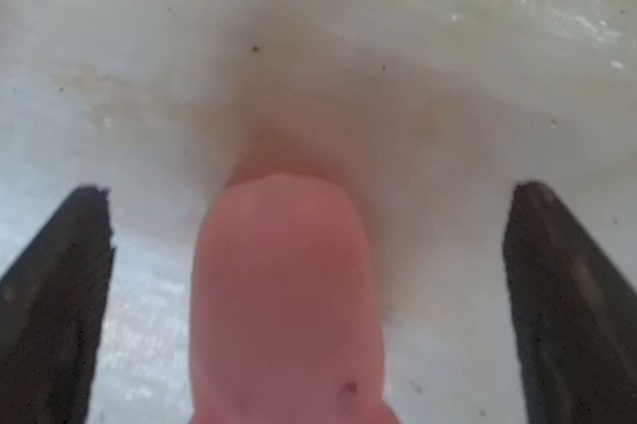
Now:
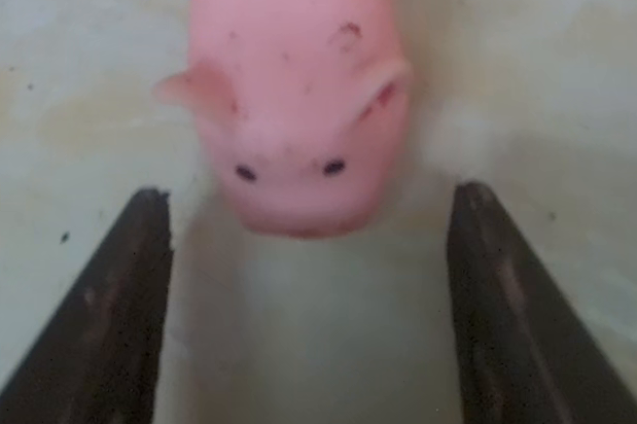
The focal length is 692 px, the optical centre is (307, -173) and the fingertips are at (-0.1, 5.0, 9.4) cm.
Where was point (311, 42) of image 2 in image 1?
[315, 411]
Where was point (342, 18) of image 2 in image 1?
[341, 378]
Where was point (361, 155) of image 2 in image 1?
out of view
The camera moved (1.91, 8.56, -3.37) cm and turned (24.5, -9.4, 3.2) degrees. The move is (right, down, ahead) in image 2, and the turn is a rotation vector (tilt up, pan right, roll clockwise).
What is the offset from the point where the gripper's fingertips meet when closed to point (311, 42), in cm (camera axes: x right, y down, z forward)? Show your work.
Same point in image 1: (315, 411)
Lens distortion: small
Corrected for the turn = (315, 411) rotated by (-24.5, 9.4, -3.2) degrees = (559, 1322)
Parallax in y = 1322 - 42 = 1280 px
Pixels from centre = 1322 - (-173) = 1495 px
Depth = (focal length × move down - pixels from centre × move ahead) / parallax = (692 × 8.56 - 1495 × (-3.37)) / 1280 = (5923.52 - (-5038.15)) / 1280 = 10961.67 / 1280 = 8.6 cm
Right of the camera ≈ 0.0 cm
Down from the camera ≈ 2.5 cm
From the fingertips = (right, down, depth) - fingertips = (0.0, 2.5, 8.6) - (-0.1, 5.0, 9.4) = (0.1, -2.5, -0.8) cm
Is that point where the fingertips would close? no
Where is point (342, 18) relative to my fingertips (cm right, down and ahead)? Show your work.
Same point in image 1: (341, 378)
Lens distortion: small
Corrected for the turn = (341, 378) rotated by (-24.5, 9.4, -3.2) degrees = (597, 1226)
Parallax in y = 1226 - 18 = 1208 px
Pixels from centre = 1226 - (-173) = 1399 px
Depth = (focal length × move down - pixels from centre × move ahead) / parallax = (692 × 8.56 - 1399 × (-3.37)) / 1208 = (5923.52 - (-4714.63)) / 1208 = 10638.15 / 1208 = 8.8 cm
Right of the camera = (x - centre x) × depth / focal length = (342 - 307) × 8.8 / 692 = 0.4 cm
Down from the camera = (y - centre y) × depth / focal length = (18 - (-173)) × 8.8 / 692 = 2.4 cm
From the fingertips = (right, down, depth) - fingertips = (0.4, 2.4, 8.8) - (-0.1, 5.0, 9.4) = (0.5, -2.6, -0.6) cm
Is that point where the fingertips would close? no
